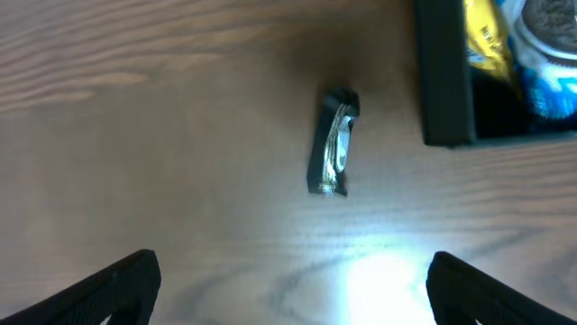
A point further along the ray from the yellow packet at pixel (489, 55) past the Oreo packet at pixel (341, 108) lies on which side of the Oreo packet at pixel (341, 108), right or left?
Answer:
left
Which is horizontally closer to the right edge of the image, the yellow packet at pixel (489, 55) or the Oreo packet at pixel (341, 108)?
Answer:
the yellow packet
